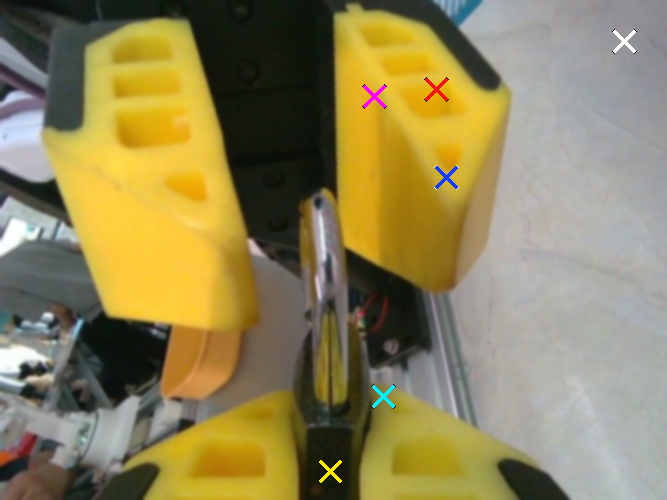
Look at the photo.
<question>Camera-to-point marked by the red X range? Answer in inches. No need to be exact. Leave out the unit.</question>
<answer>3</answer>
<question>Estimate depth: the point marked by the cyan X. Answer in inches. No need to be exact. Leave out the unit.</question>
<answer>3</answer>
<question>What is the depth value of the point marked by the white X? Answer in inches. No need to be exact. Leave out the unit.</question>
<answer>13</answer>
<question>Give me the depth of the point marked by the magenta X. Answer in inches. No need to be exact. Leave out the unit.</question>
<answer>3</answer>
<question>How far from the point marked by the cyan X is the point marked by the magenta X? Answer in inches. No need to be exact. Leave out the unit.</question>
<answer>2</answer>
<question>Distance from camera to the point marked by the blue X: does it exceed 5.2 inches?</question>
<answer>No</answer>
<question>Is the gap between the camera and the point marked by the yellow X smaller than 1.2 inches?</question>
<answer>No</answer>
